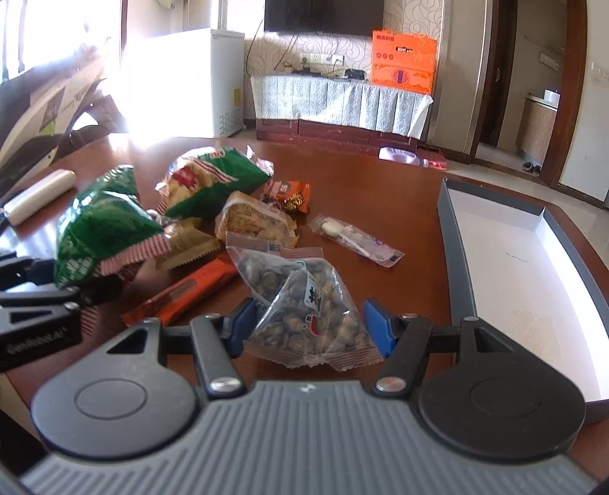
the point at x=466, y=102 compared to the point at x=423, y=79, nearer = point at x=423, y=79
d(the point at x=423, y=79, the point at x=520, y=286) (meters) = 1.7
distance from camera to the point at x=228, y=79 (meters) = 1.8
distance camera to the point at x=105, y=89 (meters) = 0.9
